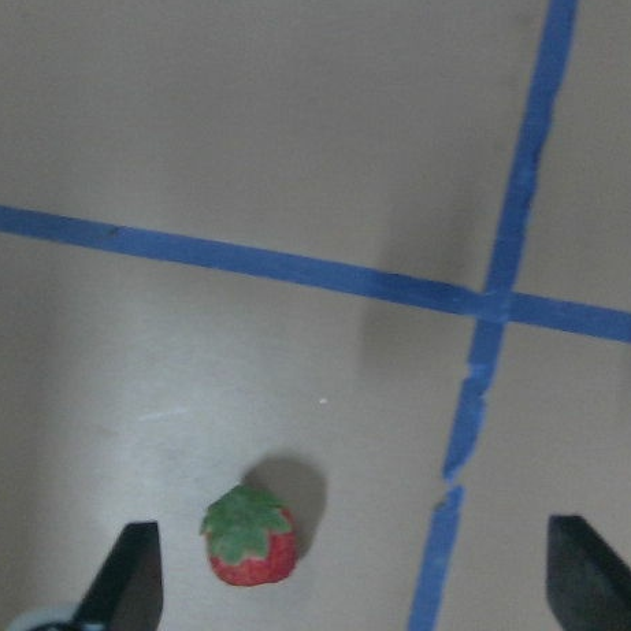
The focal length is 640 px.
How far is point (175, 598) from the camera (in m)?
0.24
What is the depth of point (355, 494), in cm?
22.7
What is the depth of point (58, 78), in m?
0.23
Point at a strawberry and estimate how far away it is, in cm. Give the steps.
Pixel: (247, 529)
Edge pixels: (235, 488), (263, 582)
Size in pixels = √((263 − 235)² + (582 − 488)²) = 98 px
Physical size ≈ 3.2 cm
Depth = focal length × physical size / size in pixels = 640 × 3.2 / 98 = 20.9 cm
